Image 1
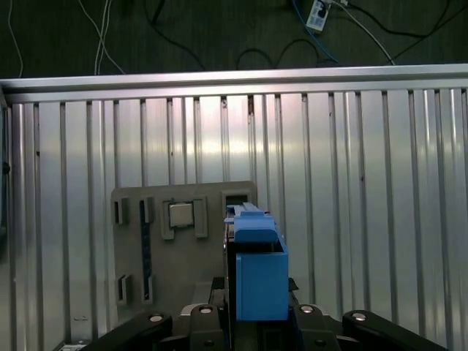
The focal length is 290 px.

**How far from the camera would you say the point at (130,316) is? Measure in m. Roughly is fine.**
0.40 metres

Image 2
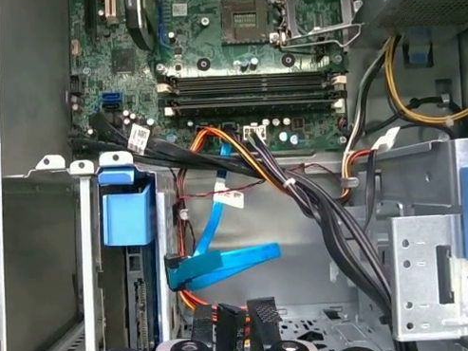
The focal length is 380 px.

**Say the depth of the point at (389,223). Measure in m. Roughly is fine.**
0.19 metres

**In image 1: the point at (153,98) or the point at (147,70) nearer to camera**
The point at (153,98)

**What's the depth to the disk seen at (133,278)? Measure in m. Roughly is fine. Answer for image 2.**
0.19 metres

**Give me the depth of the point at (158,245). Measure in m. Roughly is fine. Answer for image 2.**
0.20 metres

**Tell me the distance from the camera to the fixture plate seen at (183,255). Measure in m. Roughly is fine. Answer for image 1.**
0.42 metres

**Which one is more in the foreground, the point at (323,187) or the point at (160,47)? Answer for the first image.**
The point at (323,187)

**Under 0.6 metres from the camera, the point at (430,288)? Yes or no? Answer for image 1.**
Yes

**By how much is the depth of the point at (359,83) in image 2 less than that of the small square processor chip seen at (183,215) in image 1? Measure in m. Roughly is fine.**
0.06 metres

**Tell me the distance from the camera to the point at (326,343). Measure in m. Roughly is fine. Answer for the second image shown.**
0.28 metres

